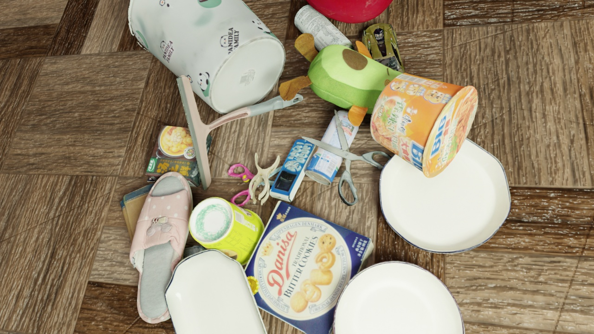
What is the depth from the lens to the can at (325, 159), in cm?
78.8
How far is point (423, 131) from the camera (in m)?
0.62
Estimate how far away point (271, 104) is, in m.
0.81
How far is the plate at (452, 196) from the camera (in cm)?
71.0
